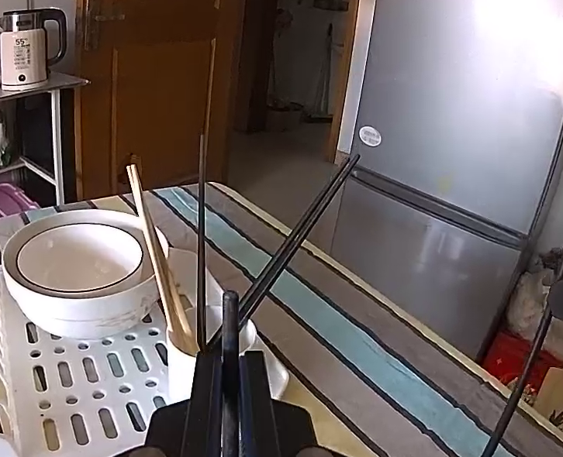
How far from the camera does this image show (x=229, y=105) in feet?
6.970

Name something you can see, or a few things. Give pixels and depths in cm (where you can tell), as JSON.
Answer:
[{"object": "silver fridge", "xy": [464, 103], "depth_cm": 95.8}, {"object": "white utensil cup", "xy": [220, 347]}, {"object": "table", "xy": [395, 397], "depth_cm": 40.7}, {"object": "floor", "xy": [285, 172], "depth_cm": 294.2}]

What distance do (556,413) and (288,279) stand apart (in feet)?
2.196

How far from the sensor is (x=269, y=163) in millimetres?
3021

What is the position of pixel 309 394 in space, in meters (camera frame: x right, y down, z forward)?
(0.026, 0.144, 0.399)

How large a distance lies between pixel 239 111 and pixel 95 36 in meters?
2.024

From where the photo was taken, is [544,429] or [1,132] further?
[1,132]

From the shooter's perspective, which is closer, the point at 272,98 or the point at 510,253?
the point at 510,253

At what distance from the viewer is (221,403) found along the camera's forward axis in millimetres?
98

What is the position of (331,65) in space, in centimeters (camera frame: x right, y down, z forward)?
(45.4, -141.7, 398.1)

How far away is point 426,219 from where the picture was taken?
3.591ft

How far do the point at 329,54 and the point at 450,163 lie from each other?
3287 mm

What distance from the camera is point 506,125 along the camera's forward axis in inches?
35.99

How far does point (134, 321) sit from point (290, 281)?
0.213 metres

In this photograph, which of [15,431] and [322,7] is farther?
[322,7]

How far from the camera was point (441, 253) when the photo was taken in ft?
3.587

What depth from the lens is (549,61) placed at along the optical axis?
2.671 ft

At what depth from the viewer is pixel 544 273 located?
3.824ft
